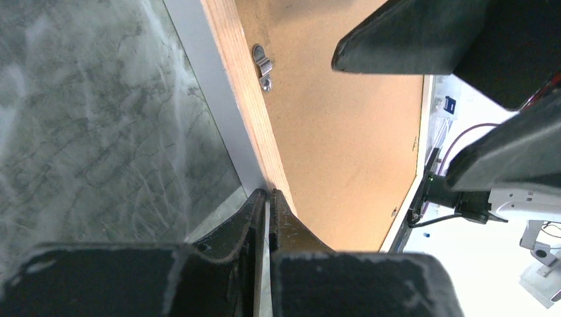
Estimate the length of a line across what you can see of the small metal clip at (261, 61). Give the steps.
Real span ~ 2.2 cm
Edges: (257, 44), (270, 89)
Apparent span = sqrt((270 - 257)**2 + (89 - 44)**2) = 47 px
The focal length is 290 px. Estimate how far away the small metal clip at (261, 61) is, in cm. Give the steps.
Depth = focal length * real span / apparent span = 290 * 2.2 / 47 = 13.6 cm
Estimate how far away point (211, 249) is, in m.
0.073
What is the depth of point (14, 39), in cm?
7.4
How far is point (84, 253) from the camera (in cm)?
3.3
